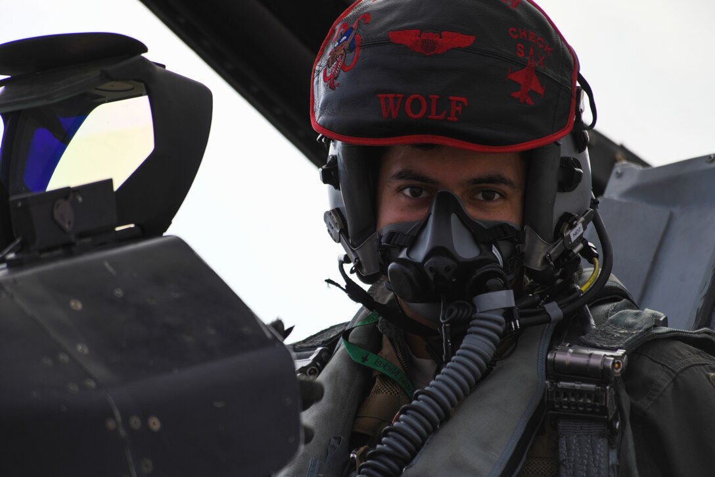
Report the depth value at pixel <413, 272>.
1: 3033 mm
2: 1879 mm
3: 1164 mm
3
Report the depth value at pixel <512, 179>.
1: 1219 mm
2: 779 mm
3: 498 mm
1
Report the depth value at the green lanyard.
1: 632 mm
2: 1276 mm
2
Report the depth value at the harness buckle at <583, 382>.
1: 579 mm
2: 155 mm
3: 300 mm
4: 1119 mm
4
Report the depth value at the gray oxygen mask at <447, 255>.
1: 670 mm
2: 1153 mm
2
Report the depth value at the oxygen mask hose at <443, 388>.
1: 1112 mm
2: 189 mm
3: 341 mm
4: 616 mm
1
